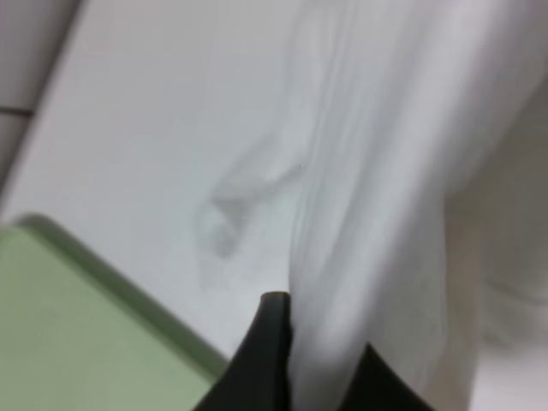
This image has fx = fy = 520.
How much further from the camera does point <66, 92> appear to be than point <232, 63>? -> approximately 5 cm
Along the optical axis, what's the offset from point <490, 183> to point <194, 99>? -> approximately 6 cm
Less than 48 cm between the lens and point <181, 162>? Answer yes or no. -> yes
I'm wondering how far point <68, 341> is from point <66, 92>. -> approximately 14 cm
Distance of point <205, 14> from the lens? -> approximately 26 cm
how far away is point <68, 341> from the camera in this shot -> approximately 29 cm
